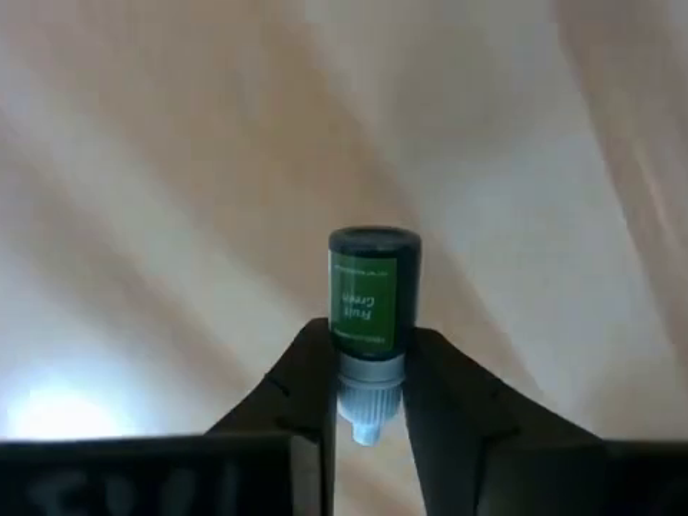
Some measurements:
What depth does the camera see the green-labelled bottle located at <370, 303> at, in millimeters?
The depth is 87 mm.
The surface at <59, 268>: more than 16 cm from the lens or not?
No.
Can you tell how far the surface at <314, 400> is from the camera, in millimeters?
Maybe 68 mm.
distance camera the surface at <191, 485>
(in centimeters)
Depth: 3.5 cm.
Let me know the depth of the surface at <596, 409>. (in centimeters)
17.4 cm, roughly.
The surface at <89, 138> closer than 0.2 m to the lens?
Yes.
